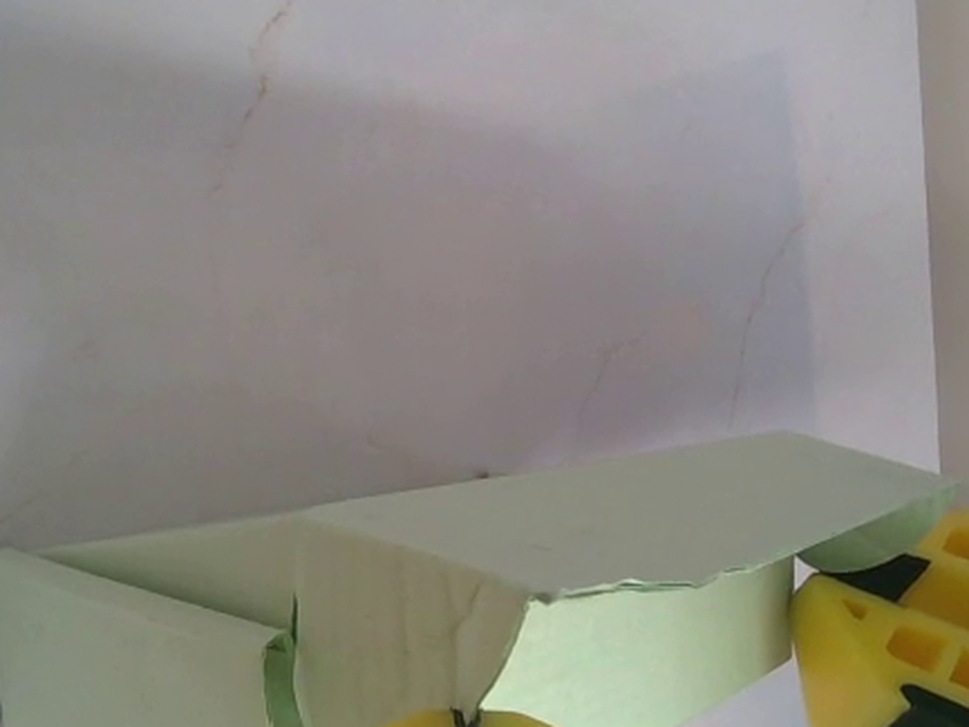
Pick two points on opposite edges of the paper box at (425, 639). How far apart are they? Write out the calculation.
Actual size ≈ 16.6 cm
Opposite edges: (3, 704), (790, 584)
Size in pixels = √((790 − 3)² + (704 − 584)²) = 796 px
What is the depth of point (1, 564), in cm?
16.8
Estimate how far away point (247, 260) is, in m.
0.22
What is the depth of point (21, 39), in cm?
18.0
